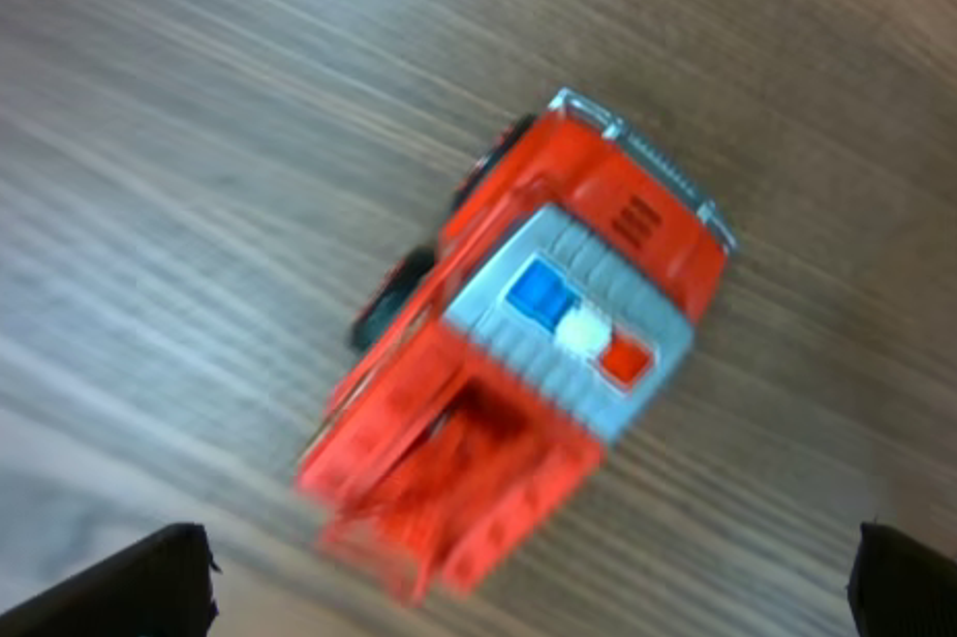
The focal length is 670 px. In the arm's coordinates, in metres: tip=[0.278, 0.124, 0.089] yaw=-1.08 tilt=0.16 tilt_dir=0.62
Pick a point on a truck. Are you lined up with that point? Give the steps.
Truck: pixel (534, 340)
Where the gripper would land: (533, 462)
Error right in the image ≈ 0.000 m
Error up in the image ≈ 0.023 m
Image right, in the arm's axes = (cos(yaw), sin(yaw)) = (cos(-1.08), sin(-1.08)) = (0.471, -0.882)
Image up, in the arm's axes = (-sin(yaw), cos(yaw)) = (0.882, 0.471)
Move = error right · image right + error up · image up = 0.000 · (0.471, -0.882) + 0.023 · (0.882, 0.471) = (0.020, 0.011) m
New position = tip + move = (0.278, 0.124) + (0.020, 0.011) = (0.298, 0.135) m
Length of the move = √(0.020² + 0.011²) = 0.023 m
Lined up (within 0.02 m)? 0.023 ≥ 0.02, so no
